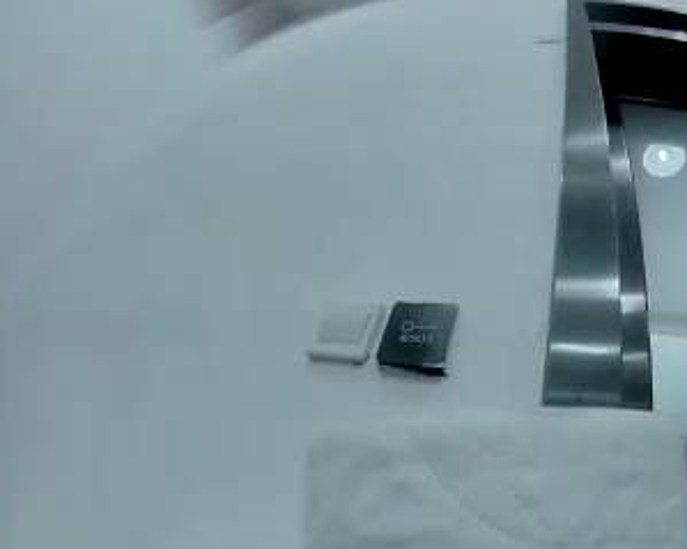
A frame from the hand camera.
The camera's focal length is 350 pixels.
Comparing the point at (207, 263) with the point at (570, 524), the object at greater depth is the point at (207, 263).
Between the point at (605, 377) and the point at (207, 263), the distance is 72.2 centimeters.
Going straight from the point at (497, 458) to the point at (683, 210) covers 88.9 centimeters.
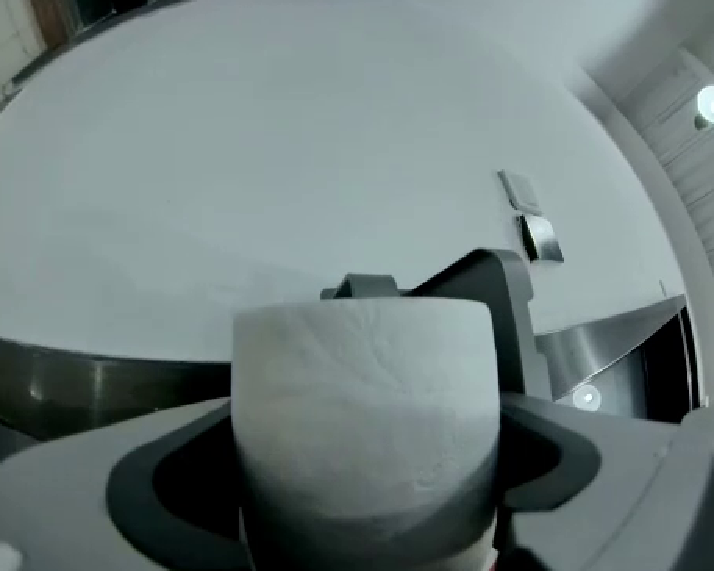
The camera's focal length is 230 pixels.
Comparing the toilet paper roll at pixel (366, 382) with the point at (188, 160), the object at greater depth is the point at (188, 160).
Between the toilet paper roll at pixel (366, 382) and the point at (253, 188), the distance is 24.5 centimeters.
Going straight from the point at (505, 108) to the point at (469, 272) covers 73.7 centimeters.
